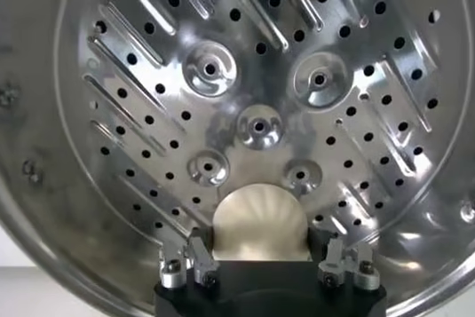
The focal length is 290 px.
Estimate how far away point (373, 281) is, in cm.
14.4
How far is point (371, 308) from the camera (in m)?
0.132
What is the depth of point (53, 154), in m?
0.199
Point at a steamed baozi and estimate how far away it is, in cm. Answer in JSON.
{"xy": [257, 222], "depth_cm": 22.7}
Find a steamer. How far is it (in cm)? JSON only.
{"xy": [75, 115], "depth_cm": 20.7}
